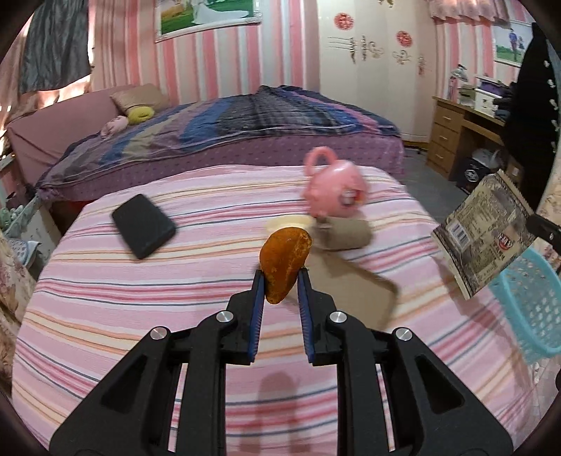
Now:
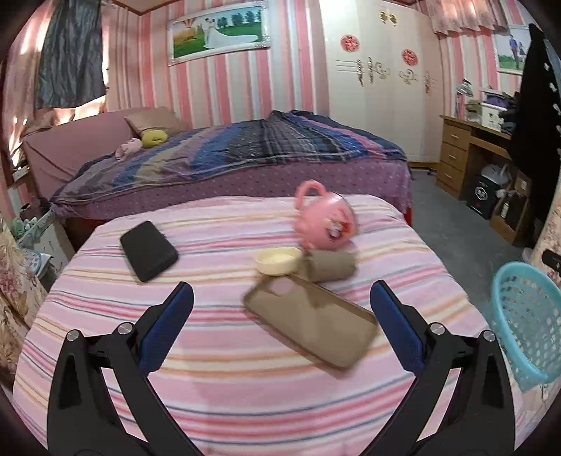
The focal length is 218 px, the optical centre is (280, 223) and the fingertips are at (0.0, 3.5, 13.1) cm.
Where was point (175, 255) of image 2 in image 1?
[173, 228]
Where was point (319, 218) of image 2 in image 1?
[333, 185]
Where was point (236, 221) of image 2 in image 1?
[237, 190]
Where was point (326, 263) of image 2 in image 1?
[348, 230]
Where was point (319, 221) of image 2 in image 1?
[332, 188]
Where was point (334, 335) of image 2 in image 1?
[358, 305]
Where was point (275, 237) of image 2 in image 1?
[281, 205]
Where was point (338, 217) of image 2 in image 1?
[352, 184]
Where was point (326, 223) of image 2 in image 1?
[339, 190]
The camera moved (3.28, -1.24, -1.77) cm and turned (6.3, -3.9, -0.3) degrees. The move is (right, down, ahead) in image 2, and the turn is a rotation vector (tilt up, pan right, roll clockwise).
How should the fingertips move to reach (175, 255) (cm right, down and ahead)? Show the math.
Match in image 1: (173, 228)
Lens distortion: too large to triangulate
Depth ≈ 31.0 cm
Right of the camera ≈ -16.5 cm
Down from the camera ≈ 5.0 cm
From the fingertips = (right, down, depth) - fingertips = (-16.5, 5.0, 31.0) - (0.0, 3.5, 13.1) = (-16.5, 1.5, 17.9) cm
Would the fingertips close on that exact spot? no
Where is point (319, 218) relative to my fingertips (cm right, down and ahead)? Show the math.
Match in image 1: (333, 185)
Lens distortion: small
Corrected for the turn = (333, 185) rotated by (-6.3, 3.9, 0.3) degrees = (348, 209)
Parallax in x = 348 - 319 = 29 px
Pixels from centre = 348 - 280 = 68 px
Depth = (focal length · move right - pixels from centre · move ahead) / parallax = (218 · 3.28 - 68 · (-1.77)) / 29 = (715.04 - (-120.36)) / 29 = 835.4 / 29 = 28.8 cm
Right of the camera ≈ 5.3 cm
Down from the camera ≈ -0.6 cm
From the fingertips = (right, down, depth) - fingertips = (5.3, -0.6, 28.8) - (0.0, 3.5, 13.1) = (5.3, -4.1, 15.7) cm
Would the fingertips close on that exact spot? no
